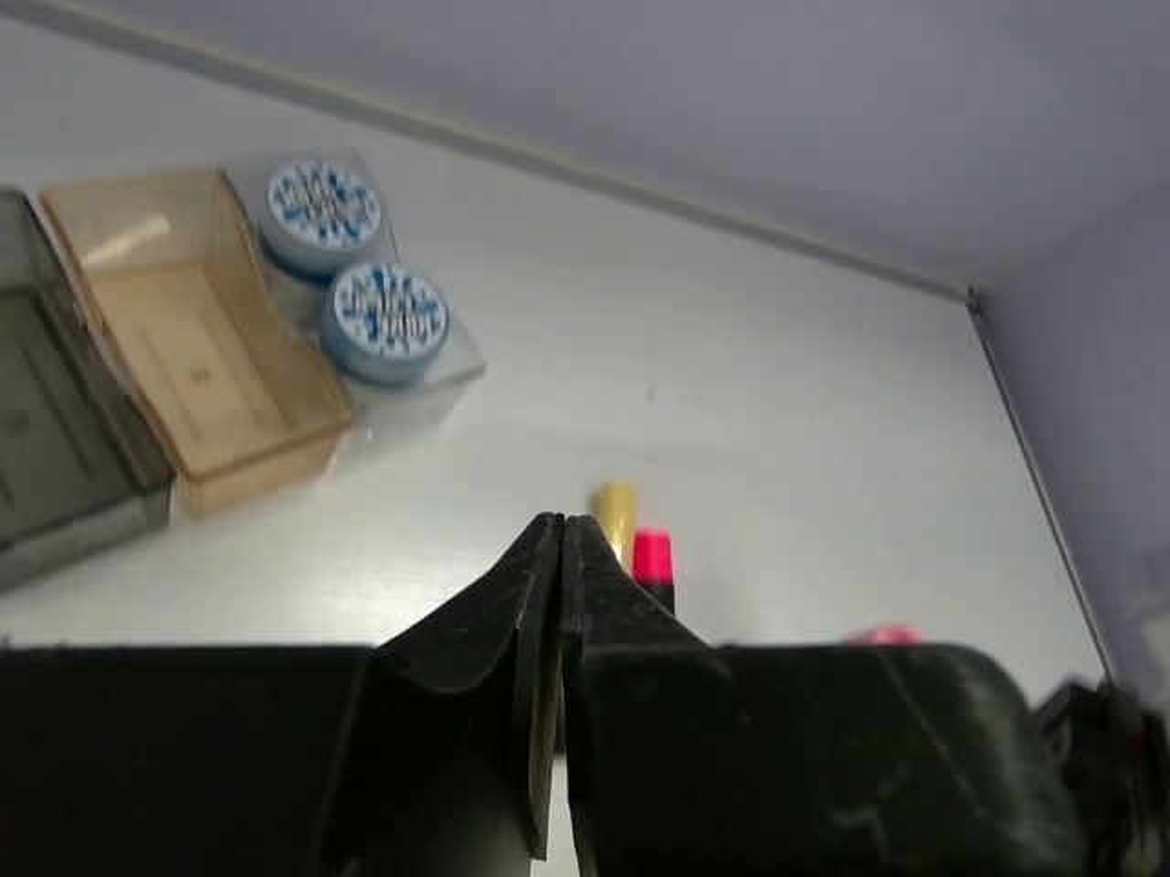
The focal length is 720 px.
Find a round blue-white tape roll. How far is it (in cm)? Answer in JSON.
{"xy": [384, 315], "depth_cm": 37.4}
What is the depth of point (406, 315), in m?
0.38
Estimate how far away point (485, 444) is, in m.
0.45
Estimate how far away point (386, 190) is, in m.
0.51
